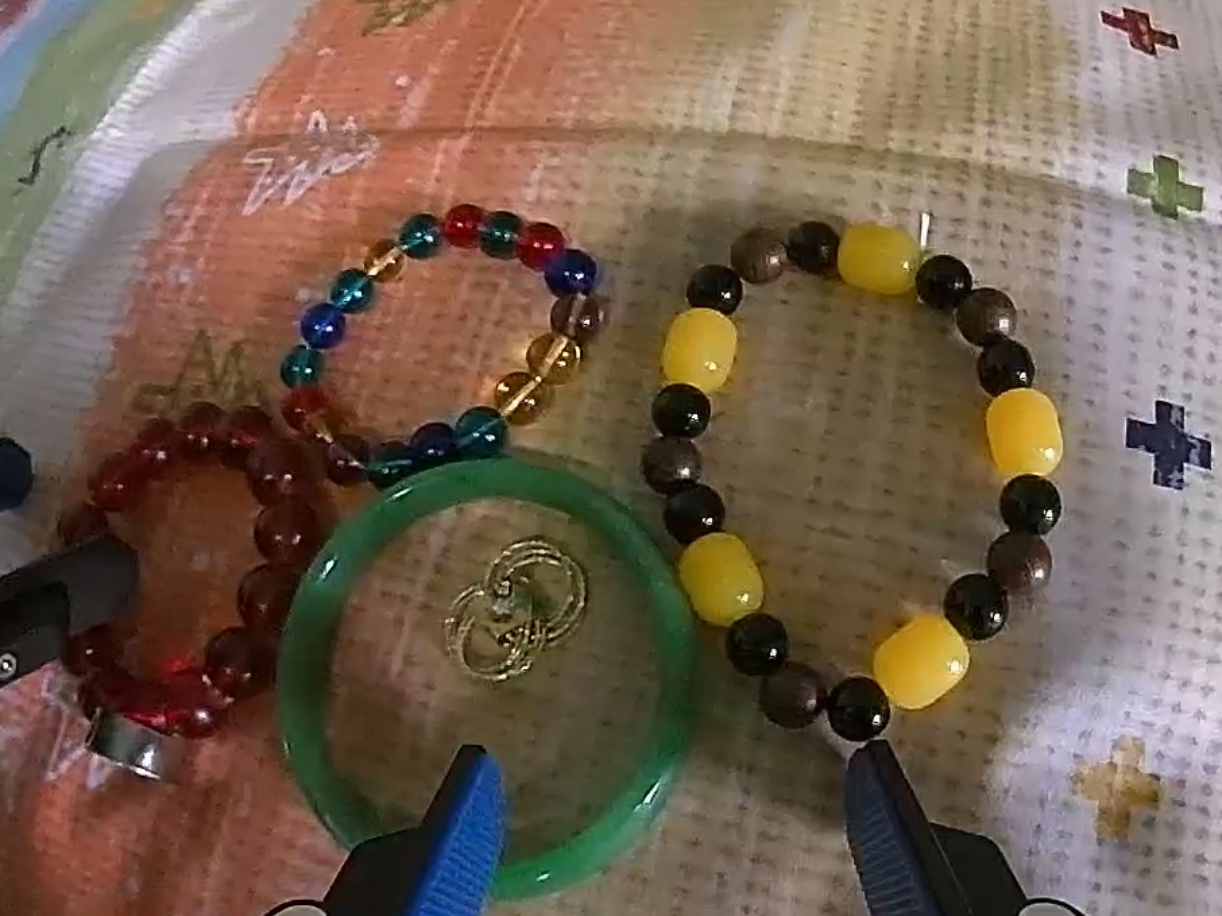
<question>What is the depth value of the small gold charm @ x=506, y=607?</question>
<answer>About 13.7 cm</answer>
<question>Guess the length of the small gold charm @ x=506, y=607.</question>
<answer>About 2.6 cm</answer>
